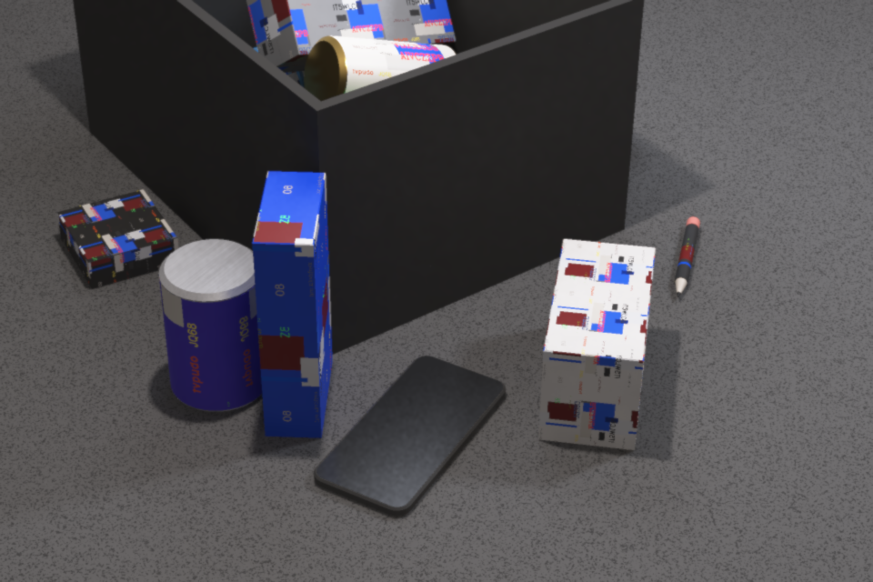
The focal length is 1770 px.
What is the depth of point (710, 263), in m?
1.47
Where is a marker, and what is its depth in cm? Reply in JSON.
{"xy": [687, 255], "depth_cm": 145.6}
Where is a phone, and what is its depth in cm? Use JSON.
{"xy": [409, 436], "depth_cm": 127.9}
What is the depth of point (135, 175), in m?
1.56
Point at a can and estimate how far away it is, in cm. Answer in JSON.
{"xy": [211, 325], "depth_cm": 125.7}
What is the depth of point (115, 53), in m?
1.50
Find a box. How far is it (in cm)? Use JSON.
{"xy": [596, 345], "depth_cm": 124.4}
